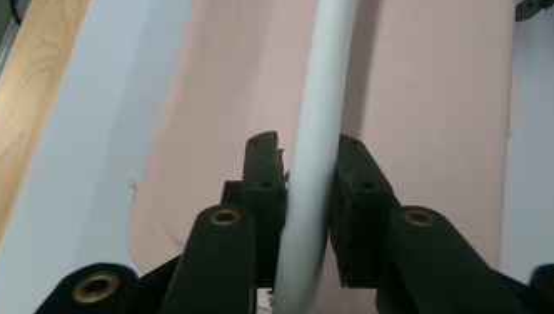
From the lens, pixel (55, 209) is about 0.318 metres away.
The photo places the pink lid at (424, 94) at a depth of 0.157 metres.
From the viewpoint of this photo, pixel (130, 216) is 0.168 metres away.
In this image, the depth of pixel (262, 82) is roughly 0.179 metres.
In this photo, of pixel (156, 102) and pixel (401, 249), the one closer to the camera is pixel (401, 249).
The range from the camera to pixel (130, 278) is 0.061 metres.
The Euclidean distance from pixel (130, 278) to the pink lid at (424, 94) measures 0.139 metres.
